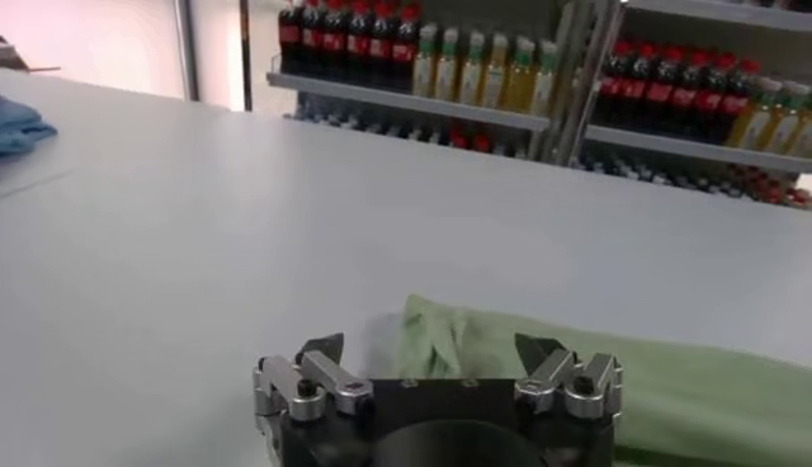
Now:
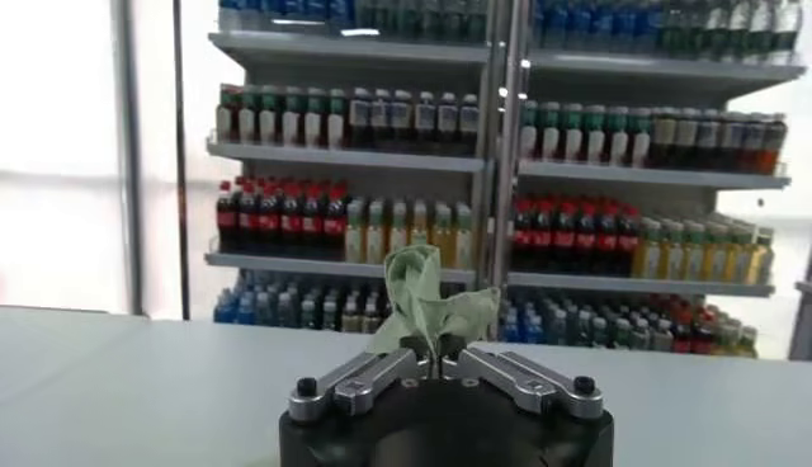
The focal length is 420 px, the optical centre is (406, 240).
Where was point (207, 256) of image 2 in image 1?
[269, 76]
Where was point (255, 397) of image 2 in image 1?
[346, 184]
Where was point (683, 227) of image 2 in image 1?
[808, 92]
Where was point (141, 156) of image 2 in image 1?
out of view
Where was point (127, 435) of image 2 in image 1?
[230, 197]
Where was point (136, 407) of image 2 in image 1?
[233, 178]
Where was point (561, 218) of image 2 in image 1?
[661, 68]
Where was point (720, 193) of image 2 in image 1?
out of view
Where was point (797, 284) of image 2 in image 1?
out of view
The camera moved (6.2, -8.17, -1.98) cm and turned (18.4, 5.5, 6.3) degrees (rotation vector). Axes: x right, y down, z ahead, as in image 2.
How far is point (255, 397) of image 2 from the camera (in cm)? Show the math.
In image 1: (346, 184)
Lens distortion: small
Without the rotation = (346, 184) rotated by (-18.4, -5.5, -6.3) degrees = (305, 330)
Disparity in y = 330 - 397 = -67 px
Pixels from centre = 330 - 240 = 90 px
Depth = (focal length * move down - pixels from centre * move ahead) / disparity = (420 * (-8.17) - 90 * (-1.98)) / (-67) = (-3431.4 - (-178.2)) / (-67) = -3253.2 / (-67) = 48.6 cm
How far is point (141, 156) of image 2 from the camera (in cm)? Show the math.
In image 1: out of view, so can't triangulate
Depth by eye ~ 193.2 cm
